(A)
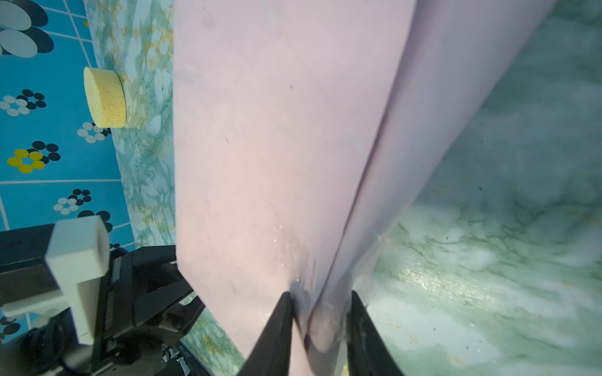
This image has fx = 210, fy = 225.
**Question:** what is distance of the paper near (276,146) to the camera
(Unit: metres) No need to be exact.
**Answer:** Around 0.09 metres

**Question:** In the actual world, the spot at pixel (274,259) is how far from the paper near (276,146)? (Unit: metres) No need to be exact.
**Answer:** Around 0.05 metres

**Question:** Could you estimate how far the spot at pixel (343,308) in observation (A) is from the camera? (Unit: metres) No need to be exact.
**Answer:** Around 0.08 metres

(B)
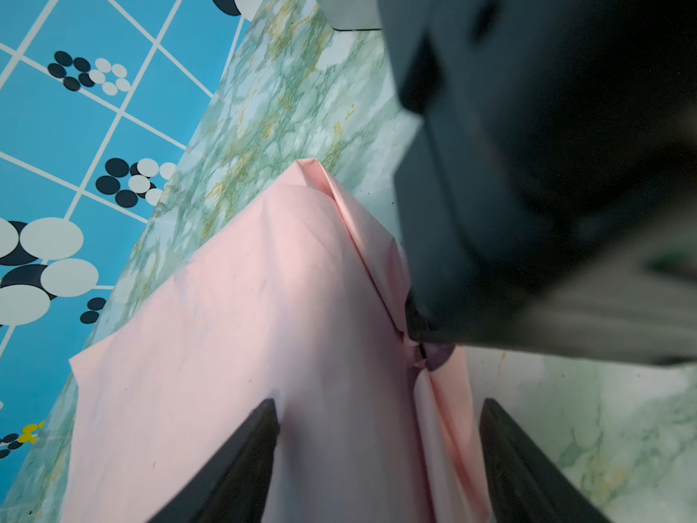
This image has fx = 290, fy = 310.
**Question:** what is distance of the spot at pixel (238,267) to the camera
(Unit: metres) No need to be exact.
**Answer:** Around 0.15 metres

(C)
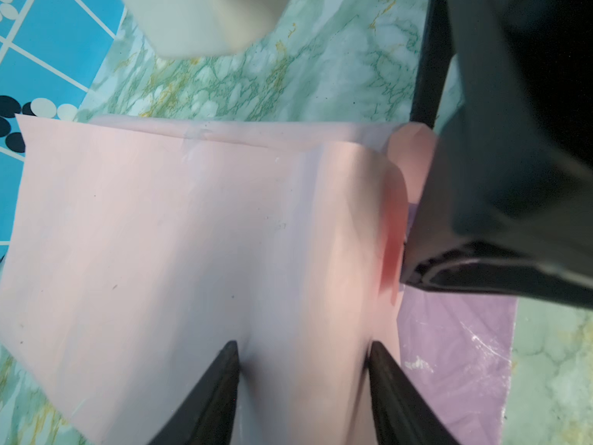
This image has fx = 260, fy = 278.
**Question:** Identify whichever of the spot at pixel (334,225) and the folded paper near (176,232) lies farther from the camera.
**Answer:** The folded paper near (176,232)

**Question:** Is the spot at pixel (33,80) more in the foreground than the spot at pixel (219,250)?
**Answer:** No

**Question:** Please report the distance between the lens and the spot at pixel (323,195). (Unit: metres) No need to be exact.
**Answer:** Around 0.09 metres

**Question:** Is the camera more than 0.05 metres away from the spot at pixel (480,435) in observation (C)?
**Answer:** Yes

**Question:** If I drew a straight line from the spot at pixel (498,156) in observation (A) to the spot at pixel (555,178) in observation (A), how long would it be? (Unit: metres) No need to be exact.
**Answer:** Around 0.02 metres

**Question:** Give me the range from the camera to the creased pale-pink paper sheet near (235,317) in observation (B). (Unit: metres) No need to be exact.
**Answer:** Around 0.15 metres

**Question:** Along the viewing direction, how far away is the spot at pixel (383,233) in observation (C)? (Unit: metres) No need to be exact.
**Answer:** Around 0.08 metres

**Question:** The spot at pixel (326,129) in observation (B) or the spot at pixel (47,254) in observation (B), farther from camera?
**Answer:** The spot at pixel (47,254) in observation (B)

